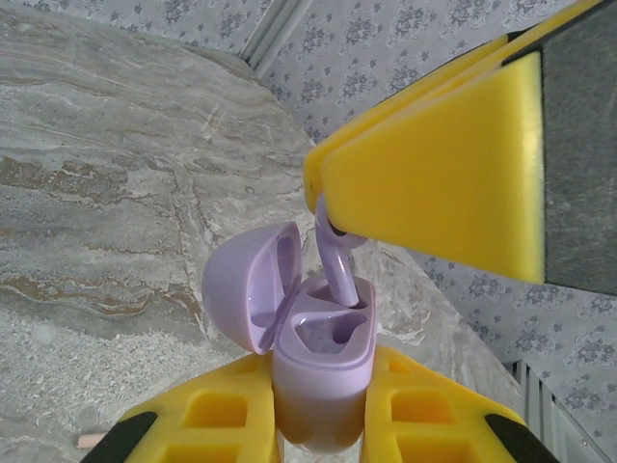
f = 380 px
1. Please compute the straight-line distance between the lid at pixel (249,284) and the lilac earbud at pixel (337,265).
around 24 mm
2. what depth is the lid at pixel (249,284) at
around 70 mm
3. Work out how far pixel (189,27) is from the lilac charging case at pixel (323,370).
around 655 mm
